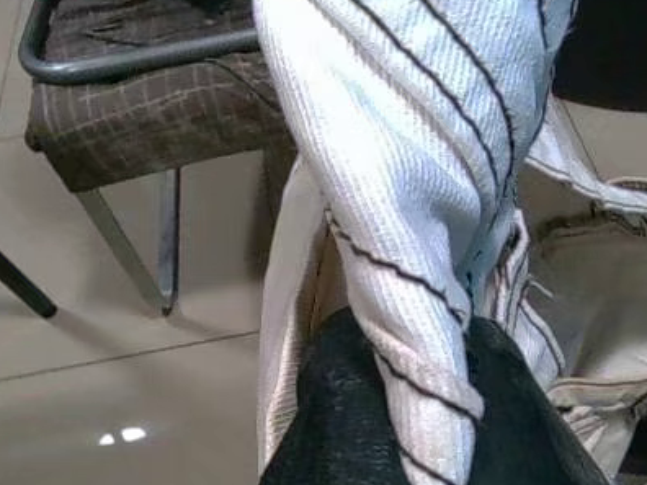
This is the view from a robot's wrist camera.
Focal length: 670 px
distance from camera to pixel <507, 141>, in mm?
Its depth is about 75 mm.

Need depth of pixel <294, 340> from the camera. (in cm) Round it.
Estimated at 10 cm.

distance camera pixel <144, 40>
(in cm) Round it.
79 cm or so.

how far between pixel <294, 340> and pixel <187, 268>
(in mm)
That's roughly 1039 mm.

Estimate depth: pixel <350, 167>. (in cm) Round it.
It's roughly 6 cm from the lens.

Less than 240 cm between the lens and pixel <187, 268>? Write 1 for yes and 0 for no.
1

